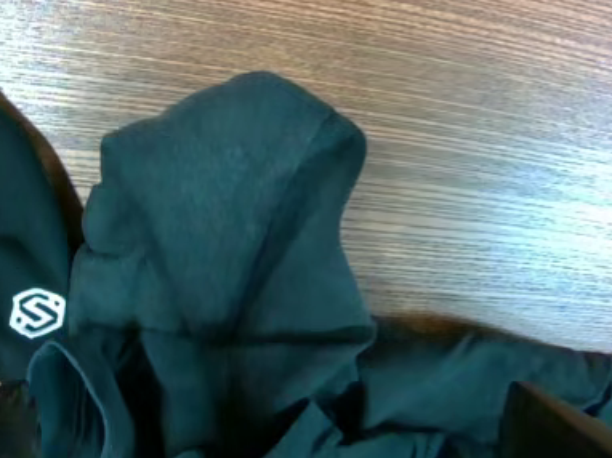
Scanning the gripper right-to-left across the camera view, does it line up with the logo before or after crossing where it is now?
=> after
Taking the logo as zero, is the gripper's sideways error toward the camera's right or left?
=> right
